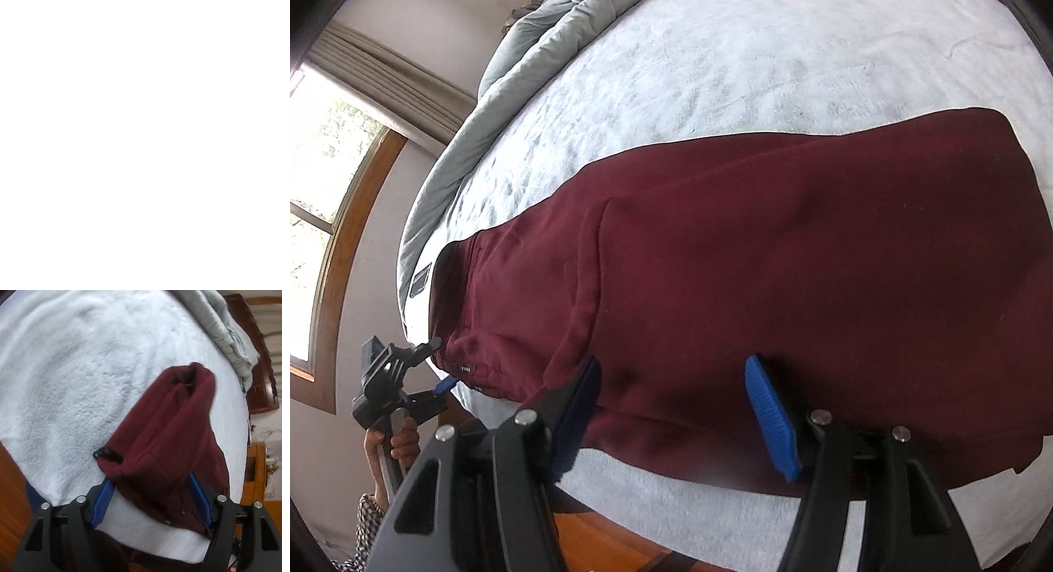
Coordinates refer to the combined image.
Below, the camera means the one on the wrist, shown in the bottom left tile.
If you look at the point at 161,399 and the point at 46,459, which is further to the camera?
the point at 161,399

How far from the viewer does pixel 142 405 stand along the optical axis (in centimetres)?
13.7

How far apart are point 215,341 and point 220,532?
36.46 inches

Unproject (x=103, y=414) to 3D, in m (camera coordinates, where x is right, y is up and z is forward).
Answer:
(-0.032, 0.015, 0.111)

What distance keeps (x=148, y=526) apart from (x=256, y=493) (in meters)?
2.22

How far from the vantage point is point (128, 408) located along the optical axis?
0.13 meters

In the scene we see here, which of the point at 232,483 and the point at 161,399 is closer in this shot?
the point at 161,399

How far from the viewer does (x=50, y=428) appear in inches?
3.33

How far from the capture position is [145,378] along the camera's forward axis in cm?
14.6

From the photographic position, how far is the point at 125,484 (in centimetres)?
11.3

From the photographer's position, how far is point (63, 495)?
90mm

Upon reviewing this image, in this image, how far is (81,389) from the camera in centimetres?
9.7

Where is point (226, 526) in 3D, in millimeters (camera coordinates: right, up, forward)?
(39, -44, 40)

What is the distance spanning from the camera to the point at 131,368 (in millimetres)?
133

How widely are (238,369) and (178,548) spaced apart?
1.44 metres

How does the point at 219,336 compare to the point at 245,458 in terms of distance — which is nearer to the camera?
the point at 219,336

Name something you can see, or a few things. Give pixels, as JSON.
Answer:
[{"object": "dark wooden headboard", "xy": [260, 377]}, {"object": "pants", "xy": [169, 437]}]
